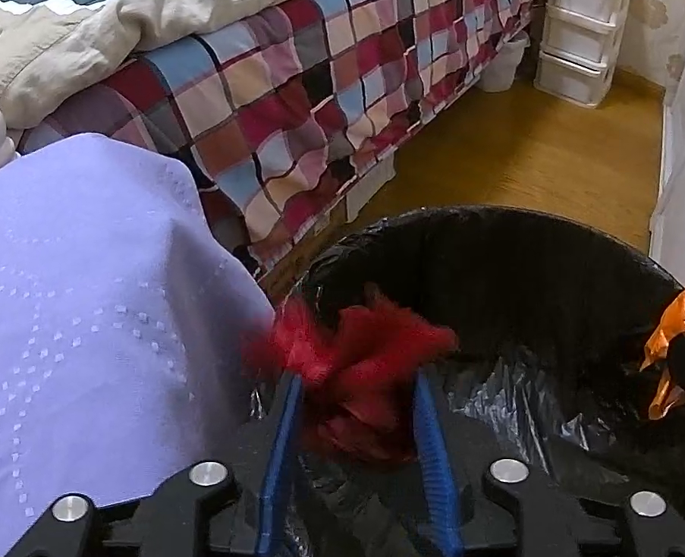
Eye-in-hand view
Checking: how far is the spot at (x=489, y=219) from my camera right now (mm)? 294 mm
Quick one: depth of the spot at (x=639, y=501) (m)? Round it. 0.06 m
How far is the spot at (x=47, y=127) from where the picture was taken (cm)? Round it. 33 cm
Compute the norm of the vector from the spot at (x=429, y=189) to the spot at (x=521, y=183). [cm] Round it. 27 cm
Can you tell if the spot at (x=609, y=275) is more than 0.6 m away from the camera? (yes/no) no
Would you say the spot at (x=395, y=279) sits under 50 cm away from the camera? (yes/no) yes
